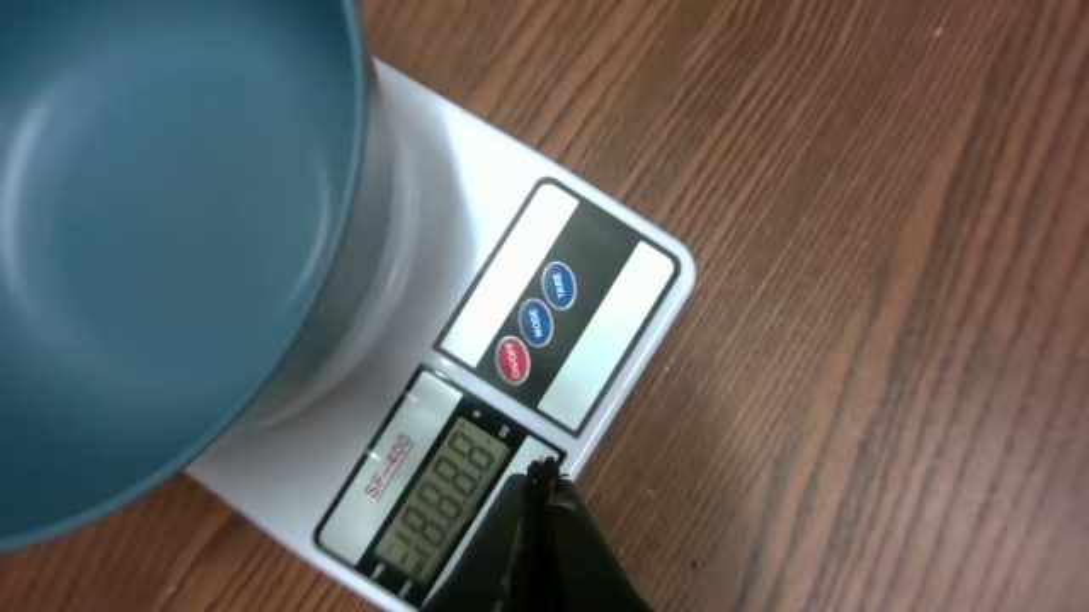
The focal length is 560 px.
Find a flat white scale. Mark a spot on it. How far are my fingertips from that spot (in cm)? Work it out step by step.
Where the fingertips would meet: pixel (540, 502), depth ≈ 9.5 cm
Flat white scale: pixel (596, 332), depth ≈ 18.1 cm
Forward = object depth - fingertip depth = 18.1 - 9.5 = 8.6 cm
Right of the fingertips ≈ 1.7 cm
Down from the fingertips ≈ -2.5 cm
Total distance = √(forward² + right² + down²) = √(8.6² + 1.7² + (-2.5)²) = 9.1 cm
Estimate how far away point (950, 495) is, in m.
0.182
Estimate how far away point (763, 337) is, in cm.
19.3
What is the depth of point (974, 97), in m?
0.196
